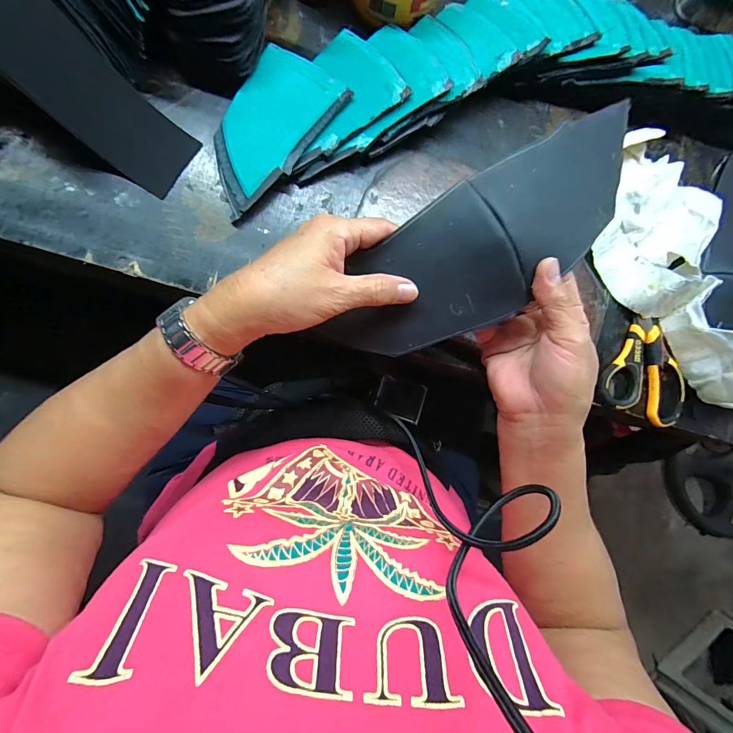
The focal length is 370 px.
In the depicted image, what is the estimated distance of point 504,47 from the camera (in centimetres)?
35.1

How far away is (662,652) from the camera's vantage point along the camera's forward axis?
115.3 cm

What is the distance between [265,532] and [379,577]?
6.9 cm

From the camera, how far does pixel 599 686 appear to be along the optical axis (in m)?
0.230

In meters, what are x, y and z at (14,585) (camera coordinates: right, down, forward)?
(-0.180, 0.112, 0.190)

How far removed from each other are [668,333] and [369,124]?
38.7 centimetres

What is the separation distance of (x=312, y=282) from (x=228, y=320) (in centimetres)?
5.5

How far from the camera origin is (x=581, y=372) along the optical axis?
24.7cm

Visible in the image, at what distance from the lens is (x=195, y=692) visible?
0.146 m

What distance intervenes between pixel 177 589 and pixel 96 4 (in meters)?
0.415

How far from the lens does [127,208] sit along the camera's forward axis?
33.1cm

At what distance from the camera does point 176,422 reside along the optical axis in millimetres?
266

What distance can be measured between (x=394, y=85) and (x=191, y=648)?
17.05 inches

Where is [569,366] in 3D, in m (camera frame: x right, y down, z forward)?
(0.134, 0.000, 0.246)

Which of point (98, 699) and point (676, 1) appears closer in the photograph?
point (98, 699)

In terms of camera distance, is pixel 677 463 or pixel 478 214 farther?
pixel 677 463

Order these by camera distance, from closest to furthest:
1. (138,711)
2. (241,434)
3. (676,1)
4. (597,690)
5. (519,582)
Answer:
(138,711) < (597,690) < (519,582) < (241,434) < (676,1)

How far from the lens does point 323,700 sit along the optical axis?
15.5 centimetres

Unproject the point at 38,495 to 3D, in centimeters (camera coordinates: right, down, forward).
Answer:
(-20.3, 8.0, 23.0)

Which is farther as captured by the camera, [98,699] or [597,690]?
[597,690]

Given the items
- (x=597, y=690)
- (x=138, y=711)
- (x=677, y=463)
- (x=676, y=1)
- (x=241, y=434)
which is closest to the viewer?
(x=138, y=711)

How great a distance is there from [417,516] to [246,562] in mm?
126

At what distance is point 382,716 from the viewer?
0.507 feet
